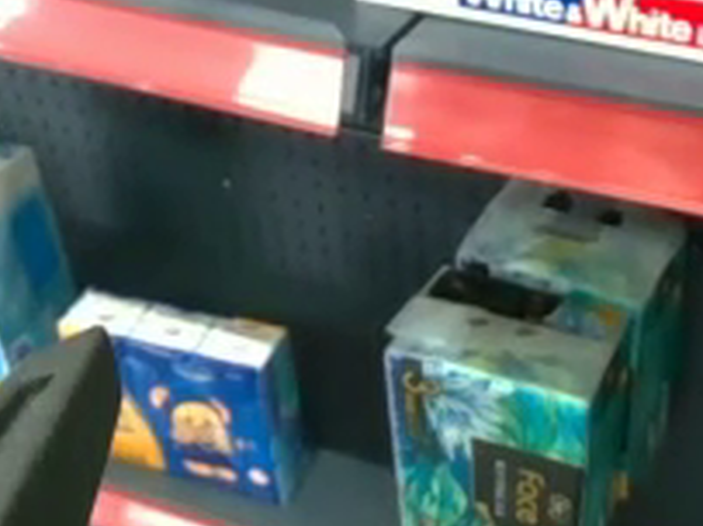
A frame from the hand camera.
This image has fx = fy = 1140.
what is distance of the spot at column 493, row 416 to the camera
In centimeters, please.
66.4cm
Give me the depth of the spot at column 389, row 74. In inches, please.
21.0in
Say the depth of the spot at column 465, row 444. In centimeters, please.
68.7cm
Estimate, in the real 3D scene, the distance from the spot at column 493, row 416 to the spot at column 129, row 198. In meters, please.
0.451m
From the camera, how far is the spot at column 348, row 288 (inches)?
36.9in
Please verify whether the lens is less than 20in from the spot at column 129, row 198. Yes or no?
No
